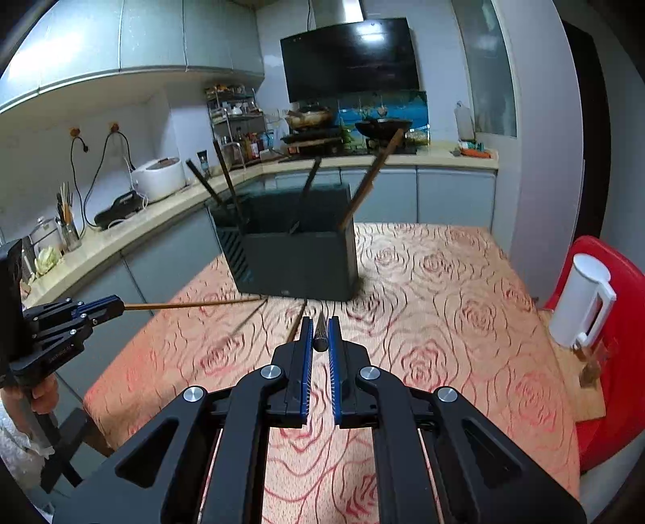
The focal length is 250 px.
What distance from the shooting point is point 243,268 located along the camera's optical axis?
1.297ft

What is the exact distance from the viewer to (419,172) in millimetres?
996

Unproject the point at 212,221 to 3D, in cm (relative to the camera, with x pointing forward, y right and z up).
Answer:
(98.3, -46.1, 18.3)

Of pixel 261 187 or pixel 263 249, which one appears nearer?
pixel 263 249

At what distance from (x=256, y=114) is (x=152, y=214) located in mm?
1138

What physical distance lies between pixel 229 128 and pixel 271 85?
1.820 ft

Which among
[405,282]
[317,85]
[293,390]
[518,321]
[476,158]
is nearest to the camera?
[293,390]

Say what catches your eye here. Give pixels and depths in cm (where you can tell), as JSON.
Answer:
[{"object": "black utensil holder", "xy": [294, 258], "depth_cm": 35.3}, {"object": "red chair", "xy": [617, 323]}, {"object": "white kettle", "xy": [581, 298]}, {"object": "dark chopstick", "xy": [321, 335]}, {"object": "loose chopstick", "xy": [296, 323]}]

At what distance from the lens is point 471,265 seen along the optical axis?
0.396 m

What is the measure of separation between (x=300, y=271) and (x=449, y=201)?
945mm

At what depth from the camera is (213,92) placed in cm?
116.2

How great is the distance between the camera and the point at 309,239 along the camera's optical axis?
328 mm

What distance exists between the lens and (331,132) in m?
1.269

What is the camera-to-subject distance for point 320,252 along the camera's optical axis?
33.5 cm

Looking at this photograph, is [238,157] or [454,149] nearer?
[454,149]

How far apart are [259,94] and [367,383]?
2023 millimetres

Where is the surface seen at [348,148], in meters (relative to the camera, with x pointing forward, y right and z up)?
(1.337, 0.164, 0.677)

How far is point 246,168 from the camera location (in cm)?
135.5
